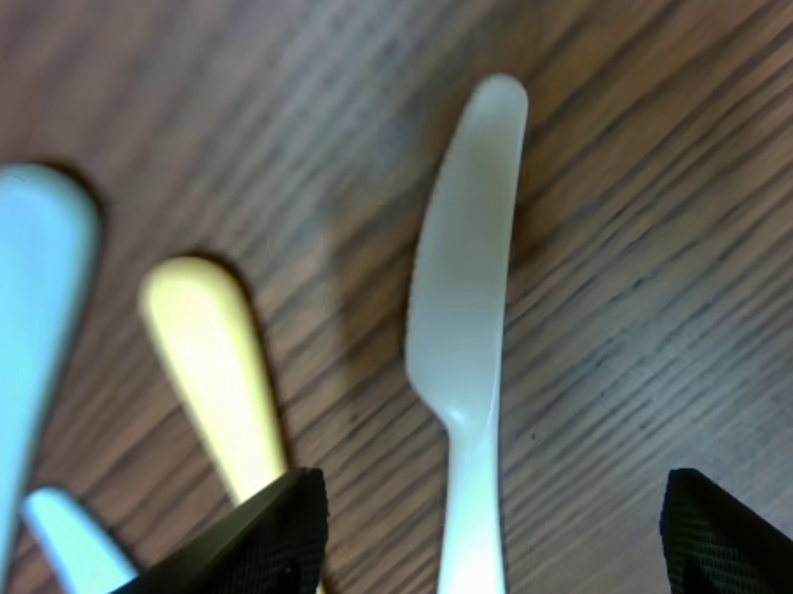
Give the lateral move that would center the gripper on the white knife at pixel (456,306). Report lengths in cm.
0.7 cm to the left
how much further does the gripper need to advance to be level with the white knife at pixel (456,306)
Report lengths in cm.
4.9 cm
